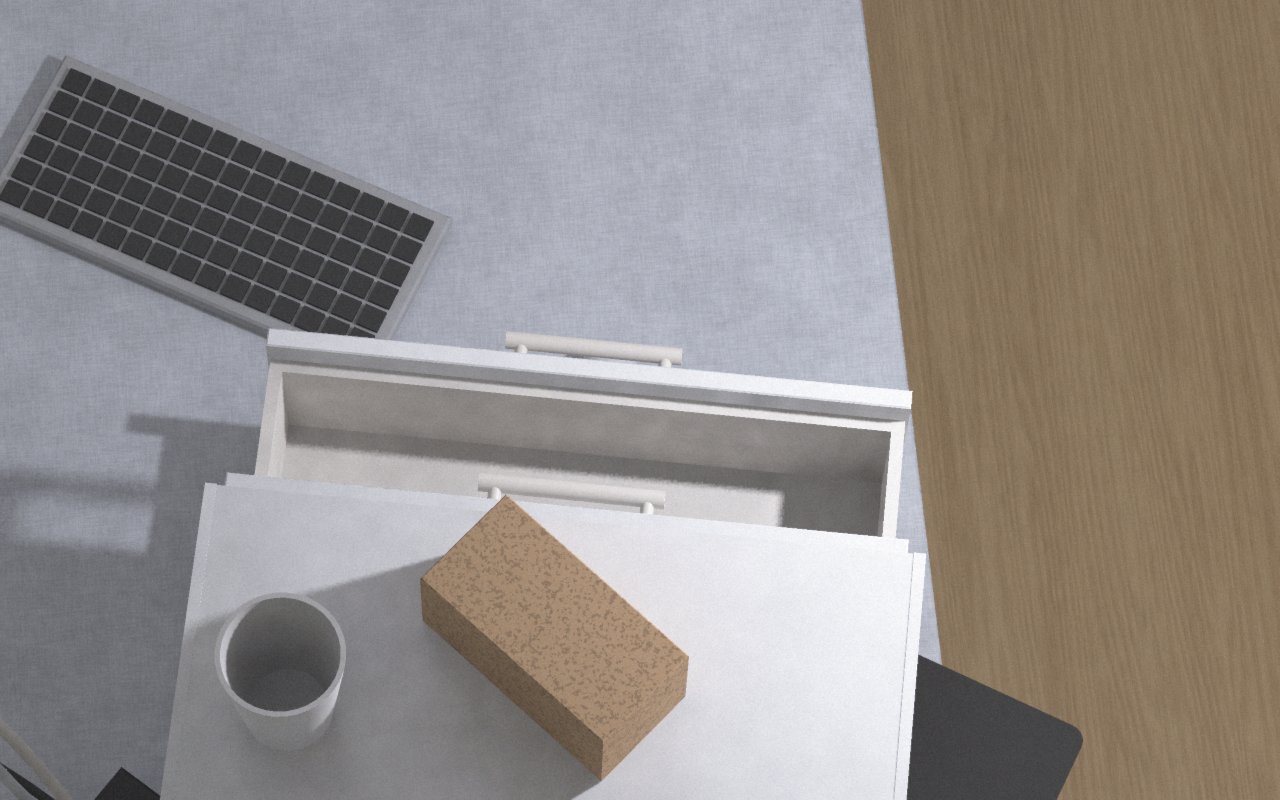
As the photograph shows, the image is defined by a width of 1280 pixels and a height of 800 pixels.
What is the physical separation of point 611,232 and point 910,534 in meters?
0.303

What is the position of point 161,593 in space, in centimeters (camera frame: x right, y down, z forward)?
(-32.3, 13.1, 324.5)

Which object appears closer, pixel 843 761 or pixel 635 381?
pixel 843 761

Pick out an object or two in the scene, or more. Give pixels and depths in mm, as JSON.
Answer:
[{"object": "box", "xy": [554, 637], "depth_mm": 2655}]

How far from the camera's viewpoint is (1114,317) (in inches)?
169.19

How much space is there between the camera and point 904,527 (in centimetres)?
327.4

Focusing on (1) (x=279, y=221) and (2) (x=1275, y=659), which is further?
(2) (x=1275, y=659)

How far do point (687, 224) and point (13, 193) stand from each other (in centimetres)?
47.0

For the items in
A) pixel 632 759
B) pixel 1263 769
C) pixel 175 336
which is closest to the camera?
pixel 632 759

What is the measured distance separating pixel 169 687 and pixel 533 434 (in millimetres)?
372

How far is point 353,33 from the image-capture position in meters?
3.409

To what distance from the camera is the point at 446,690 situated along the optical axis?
8.910ft

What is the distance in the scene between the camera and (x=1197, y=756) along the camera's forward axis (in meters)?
4.141

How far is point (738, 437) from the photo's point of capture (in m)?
2.974

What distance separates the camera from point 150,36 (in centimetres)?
340.5

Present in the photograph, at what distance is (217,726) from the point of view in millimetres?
2705

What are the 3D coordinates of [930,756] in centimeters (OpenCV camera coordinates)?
(19.4, 23.8, 321.2)

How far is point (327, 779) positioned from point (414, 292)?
0.691 meters
